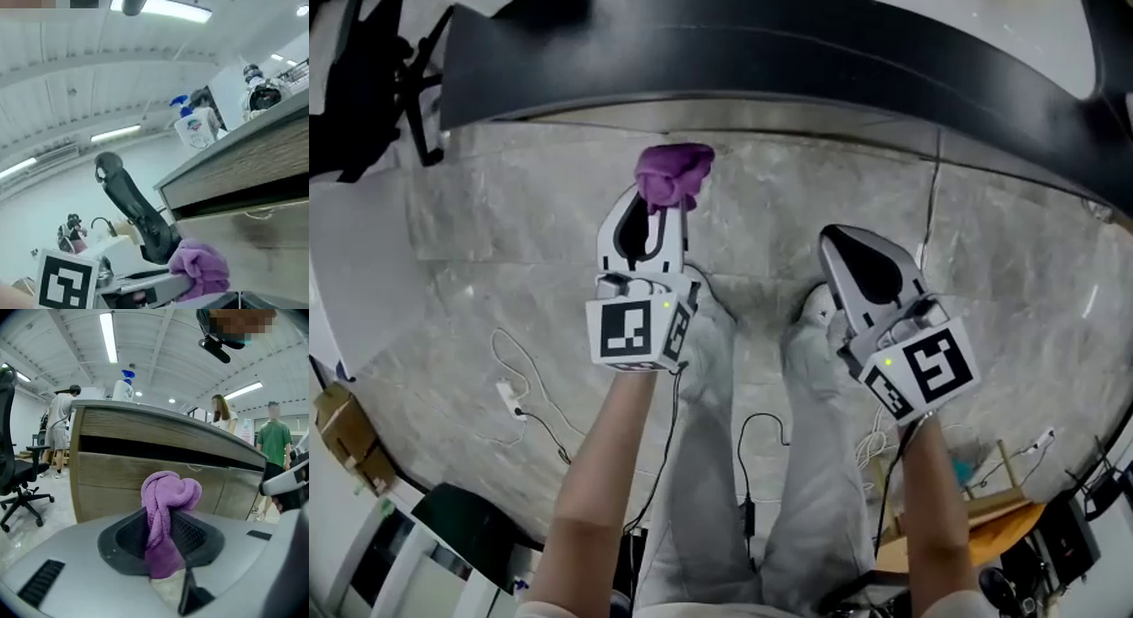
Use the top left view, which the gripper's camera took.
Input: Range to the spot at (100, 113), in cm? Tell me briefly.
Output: The spot at (100, 113) sits about 425 centimetres away.
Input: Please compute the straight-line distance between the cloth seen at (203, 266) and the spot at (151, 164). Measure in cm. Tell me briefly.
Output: Looks like 510 centimetres.
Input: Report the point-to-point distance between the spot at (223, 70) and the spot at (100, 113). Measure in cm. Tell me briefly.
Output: It comes to 268 centimetres.
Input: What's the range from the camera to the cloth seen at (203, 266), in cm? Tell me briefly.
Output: I'd say 20 centimetres.
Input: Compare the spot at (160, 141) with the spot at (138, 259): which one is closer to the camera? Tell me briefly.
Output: That's the spot at (138, 259).
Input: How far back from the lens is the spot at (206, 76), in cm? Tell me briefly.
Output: 403 centimetres, roughly.
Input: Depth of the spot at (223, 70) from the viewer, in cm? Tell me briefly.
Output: 345 centimetres or so.
